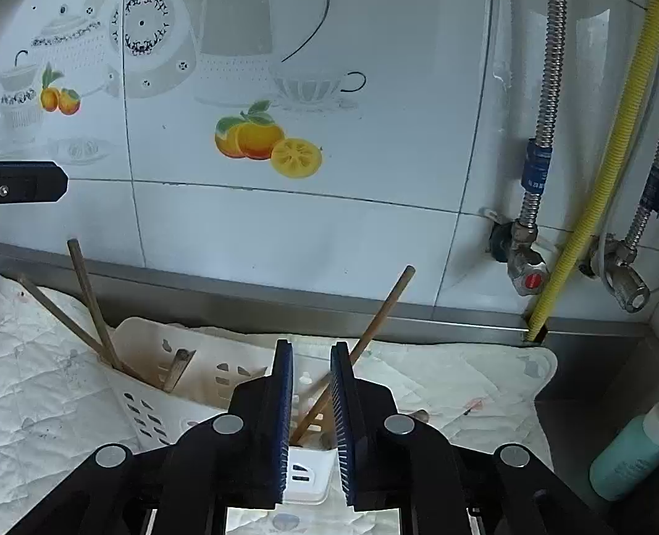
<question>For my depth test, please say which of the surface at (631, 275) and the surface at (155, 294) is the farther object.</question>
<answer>The surface at (155, 294).</answer>
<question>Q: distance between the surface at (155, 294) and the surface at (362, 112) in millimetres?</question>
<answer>291 mm.</answer>
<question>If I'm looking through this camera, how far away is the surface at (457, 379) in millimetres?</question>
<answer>398 mm.</answer>
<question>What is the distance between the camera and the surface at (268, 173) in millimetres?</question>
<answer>339 mm.</answer>
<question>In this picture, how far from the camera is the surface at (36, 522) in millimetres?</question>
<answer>41 mm.</answer>
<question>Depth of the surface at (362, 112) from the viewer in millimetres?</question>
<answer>302 mm.</answer>
